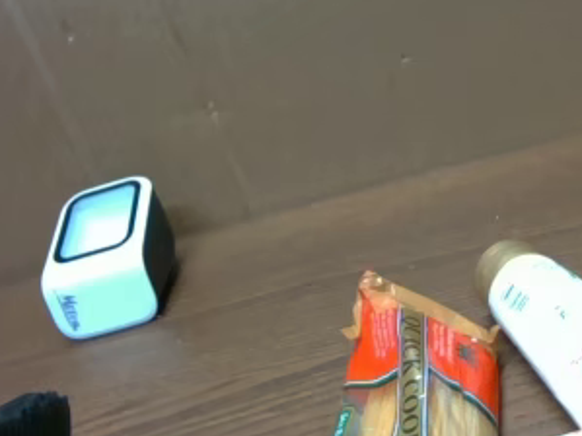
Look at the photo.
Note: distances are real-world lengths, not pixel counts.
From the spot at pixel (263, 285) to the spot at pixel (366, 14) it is 26.4 cm.
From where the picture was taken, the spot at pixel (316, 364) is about 42.1 cm away.
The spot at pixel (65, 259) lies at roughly 55.5 cm from the camera.
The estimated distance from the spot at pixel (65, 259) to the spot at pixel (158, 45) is 21.6 cm.
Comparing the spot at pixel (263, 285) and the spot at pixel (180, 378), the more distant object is the spot at pixel (263, 285).
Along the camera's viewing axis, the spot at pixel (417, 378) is 29.3 cm out.
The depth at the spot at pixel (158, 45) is 61.4 cm.
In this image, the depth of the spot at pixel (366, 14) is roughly 57.5 cm.
